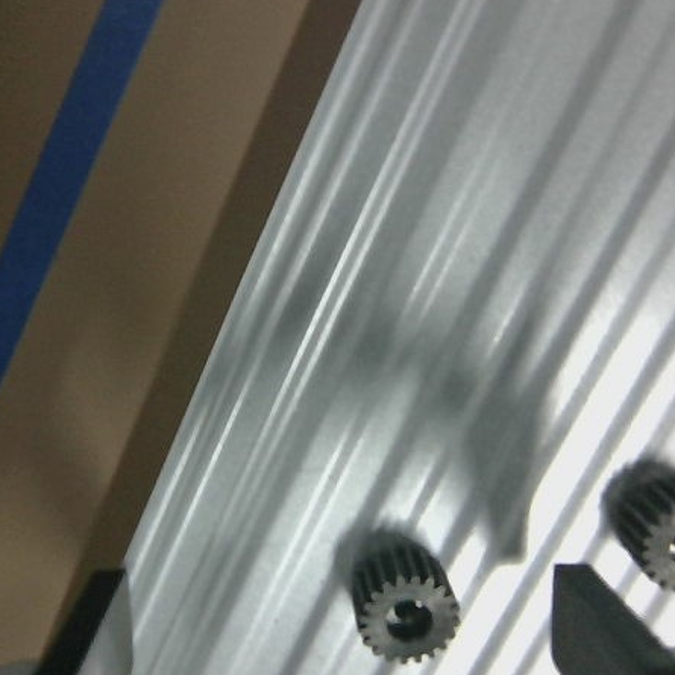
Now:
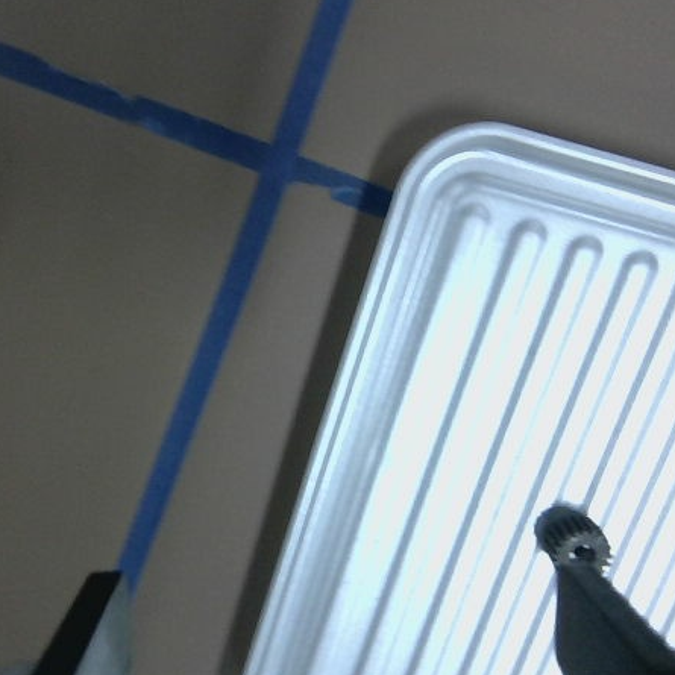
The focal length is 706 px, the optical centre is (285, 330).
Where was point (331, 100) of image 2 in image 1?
out of view
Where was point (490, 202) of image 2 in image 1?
out of view
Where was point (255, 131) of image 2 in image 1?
out of view
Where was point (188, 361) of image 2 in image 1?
[56, 114]
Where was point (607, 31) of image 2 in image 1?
out of view
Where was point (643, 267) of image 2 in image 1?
out of view
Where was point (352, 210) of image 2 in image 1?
out of view
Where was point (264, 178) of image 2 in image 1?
out of view
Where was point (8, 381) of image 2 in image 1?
out of view
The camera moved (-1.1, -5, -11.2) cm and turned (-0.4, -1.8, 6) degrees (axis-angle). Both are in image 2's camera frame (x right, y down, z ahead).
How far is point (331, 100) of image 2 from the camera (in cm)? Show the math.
Same point in image 1: out of view, so can't triangulate
Depth ≈ 23.2 cm
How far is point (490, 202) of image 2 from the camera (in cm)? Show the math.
Same point in image 1: out of view, so can't triangulate
Depth ≈ 23.8 cm
